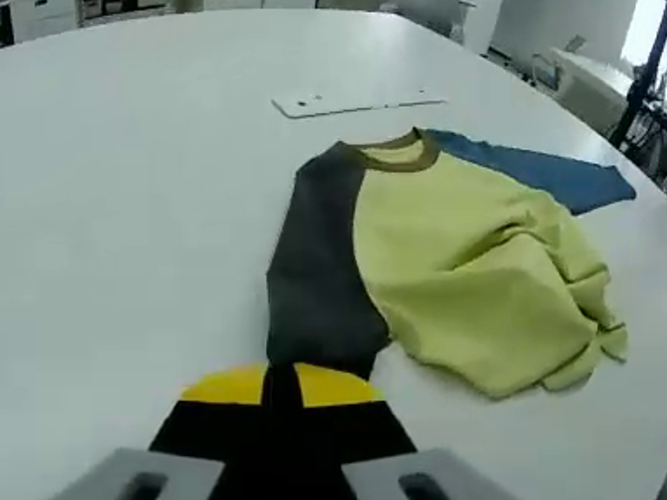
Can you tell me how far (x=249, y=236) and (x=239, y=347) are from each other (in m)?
0.097

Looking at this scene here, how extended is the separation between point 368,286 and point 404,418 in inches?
3.79

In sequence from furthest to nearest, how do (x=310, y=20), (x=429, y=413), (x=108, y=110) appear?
1. (x=310, y=20)
2. (x=108, y=110)
3. (x=429, y=413)

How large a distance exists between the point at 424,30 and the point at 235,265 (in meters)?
1.014

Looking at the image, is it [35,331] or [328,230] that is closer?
[35,331]

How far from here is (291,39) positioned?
64.1cm

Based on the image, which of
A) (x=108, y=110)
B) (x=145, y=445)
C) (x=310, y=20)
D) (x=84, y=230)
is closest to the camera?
(x=145, y=445)

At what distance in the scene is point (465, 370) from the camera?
230 mm

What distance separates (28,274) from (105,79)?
1.210ft

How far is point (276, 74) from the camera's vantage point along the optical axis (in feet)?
1.650

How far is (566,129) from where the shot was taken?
2.038ft

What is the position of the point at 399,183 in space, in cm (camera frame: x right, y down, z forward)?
(6.6, -6.4, 35.6)

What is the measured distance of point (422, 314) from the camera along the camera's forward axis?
246mm

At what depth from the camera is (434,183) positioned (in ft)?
1.209

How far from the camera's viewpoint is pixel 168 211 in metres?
0.281

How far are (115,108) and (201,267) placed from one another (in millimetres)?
282

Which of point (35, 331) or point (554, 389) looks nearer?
point (35, 331)

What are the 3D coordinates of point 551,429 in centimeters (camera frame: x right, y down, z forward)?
(16.4, 13.4, 21.2)

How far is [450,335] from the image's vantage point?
240mm

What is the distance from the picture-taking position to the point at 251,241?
27.9cm

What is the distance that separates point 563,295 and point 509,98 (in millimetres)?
560

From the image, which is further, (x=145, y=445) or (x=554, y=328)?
(x=554, y=328)

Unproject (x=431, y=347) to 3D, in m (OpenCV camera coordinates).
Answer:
(0.067, 0.066, 0.236)
